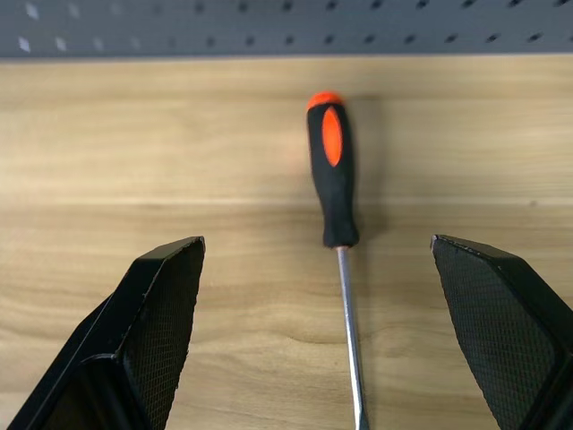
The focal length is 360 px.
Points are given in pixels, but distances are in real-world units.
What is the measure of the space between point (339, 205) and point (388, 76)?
0.329ft

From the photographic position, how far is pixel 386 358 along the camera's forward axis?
0.171 metres

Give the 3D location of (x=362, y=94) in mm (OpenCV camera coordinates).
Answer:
(49, -79, 222)

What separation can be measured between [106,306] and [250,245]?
0.131 meters

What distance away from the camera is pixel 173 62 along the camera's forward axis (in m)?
0.242

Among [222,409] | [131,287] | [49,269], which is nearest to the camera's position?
[131,287]

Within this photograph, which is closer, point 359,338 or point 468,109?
point 359,338

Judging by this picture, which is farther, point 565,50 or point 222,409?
point 565,50

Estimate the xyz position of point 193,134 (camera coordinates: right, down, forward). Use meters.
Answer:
(-0.058, -0.053, 0.222)

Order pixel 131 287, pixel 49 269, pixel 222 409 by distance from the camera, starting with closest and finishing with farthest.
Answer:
1. pixel 131 287
2. pixel 222 409
3. pixel 49 269

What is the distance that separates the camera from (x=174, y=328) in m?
0.077

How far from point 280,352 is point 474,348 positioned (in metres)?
0.112

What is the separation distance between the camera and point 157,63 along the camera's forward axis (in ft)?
0.797

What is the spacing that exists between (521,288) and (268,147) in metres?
0.168

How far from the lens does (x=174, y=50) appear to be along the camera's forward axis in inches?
9.32

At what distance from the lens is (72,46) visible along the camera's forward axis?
0.786ft

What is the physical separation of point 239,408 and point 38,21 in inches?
10.47

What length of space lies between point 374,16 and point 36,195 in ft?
0.757

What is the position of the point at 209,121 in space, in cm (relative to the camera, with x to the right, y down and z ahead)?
(-4.9, -6.2, 22.4)

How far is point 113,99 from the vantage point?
23.5 cm

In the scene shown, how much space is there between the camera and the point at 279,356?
0.176 meters

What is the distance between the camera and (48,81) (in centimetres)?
24.4
